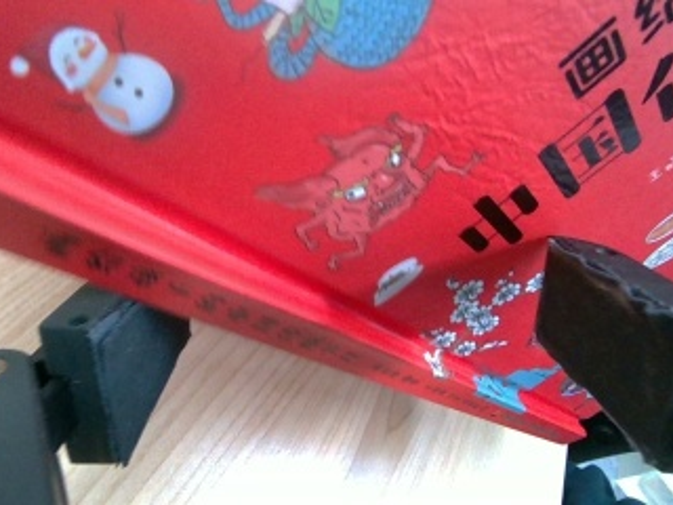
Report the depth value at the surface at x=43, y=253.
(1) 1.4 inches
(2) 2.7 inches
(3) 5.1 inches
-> (2) 2.7 inches
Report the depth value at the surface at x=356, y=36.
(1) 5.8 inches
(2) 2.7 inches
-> (2) 2.7 inches
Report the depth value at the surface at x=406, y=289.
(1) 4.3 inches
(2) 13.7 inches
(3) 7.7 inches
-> (1) 4.3 inches
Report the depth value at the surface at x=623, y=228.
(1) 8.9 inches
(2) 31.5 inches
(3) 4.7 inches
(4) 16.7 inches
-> (3) 4.7 inches
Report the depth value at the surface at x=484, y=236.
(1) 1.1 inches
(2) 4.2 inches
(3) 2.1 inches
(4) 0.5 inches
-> (2) 4.2 inches
